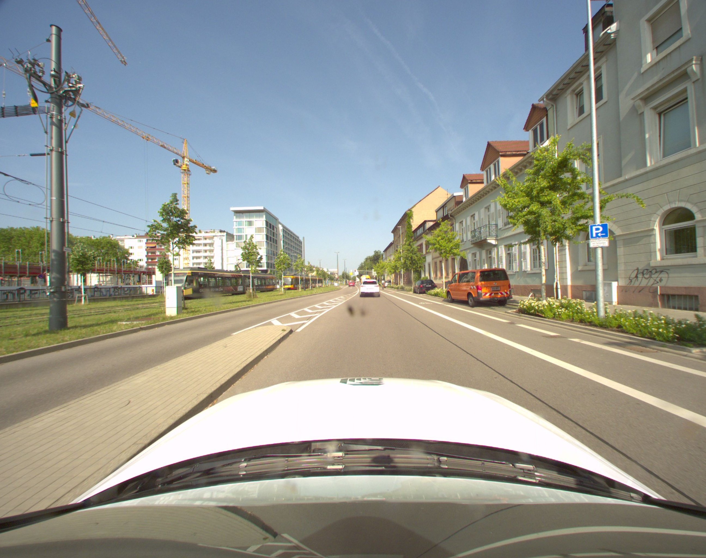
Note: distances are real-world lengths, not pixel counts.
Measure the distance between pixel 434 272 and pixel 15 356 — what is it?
3648cm

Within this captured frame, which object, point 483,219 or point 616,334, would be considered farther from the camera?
point 483,219

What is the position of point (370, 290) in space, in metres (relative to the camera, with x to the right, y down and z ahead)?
(1.04, 1.13, 22.66)

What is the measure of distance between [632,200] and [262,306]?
18.5 m

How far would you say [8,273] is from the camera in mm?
33680

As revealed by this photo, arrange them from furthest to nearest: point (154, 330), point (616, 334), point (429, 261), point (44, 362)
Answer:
point (429, 261) → point (154, 330) → point (616, 334) → point (44, 362)

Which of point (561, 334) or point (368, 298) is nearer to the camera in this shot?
point (561, 334)

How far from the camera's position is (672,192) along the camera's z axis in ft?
29.9

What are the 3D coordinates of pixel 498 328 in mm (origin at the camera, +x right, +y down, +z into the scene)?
(4435, 1587, 8325)

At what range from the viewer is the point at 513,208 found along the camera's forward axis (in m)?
9.65

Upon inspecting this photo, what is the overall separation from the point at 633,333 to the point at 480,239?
17769 millimetres

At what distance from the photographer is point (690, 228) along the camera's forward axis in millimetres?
8840

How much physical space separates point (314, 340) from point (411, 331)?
118 inches

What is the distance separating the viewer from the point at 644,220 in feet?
33.0

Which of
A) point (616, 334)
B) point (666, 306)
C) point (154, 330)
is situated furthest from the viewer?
point (666, 306)

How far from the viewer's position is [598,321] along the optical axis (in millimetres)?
7439

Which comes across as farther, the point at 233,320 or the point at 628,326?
the point at 233,320

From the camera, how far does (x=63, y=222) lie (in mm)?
8439

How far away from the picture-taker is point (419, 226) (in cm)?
5229

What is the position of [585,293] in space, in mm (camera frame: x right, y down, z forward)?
(11033, 763, 12815)

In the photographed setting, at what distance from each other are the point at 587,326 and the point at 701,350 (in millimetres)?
2632

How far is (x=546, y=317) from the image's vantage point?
9193mm

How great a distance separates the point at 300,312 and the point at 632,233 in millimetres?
14624
